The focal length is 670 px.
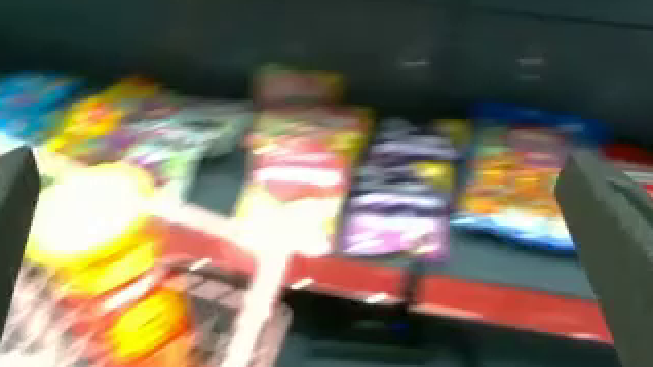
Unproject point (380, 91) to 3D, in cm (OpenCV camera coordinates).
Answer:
(7.7, -12.9, 95.6)

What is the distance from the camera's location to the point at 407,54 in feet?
2.991

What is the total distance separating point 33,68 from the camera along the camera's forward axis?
100.4 centimetres

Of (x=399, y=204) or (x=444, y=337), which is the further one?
(x=444, y=337)

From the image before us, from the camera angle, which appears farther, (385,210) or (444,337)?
(444,337)

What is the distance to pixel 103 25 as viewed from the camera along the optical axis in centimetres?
94.1

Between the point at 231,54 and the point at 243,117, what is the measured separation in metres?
0.100

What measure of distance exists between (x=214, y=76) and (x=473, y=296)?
486mm

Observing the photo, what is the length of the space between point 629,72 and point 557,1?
141 millimetres

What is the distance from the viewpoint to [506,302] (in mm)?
746

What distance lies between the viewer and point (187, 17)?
91.7 centimetres

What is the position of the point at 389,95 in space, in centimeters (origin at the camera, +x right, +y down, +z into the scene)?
(8.8, -12.3, 95.6)

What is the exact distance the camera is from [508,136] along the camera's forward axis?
874 millimetres

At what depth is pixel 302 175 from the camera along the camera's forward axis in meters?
0.802

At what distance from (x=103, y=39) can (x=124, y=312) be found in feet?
2.183

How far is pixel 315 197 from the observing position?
2.585 ft

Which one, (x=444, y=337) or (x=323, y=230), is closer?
(x=323, y=230)
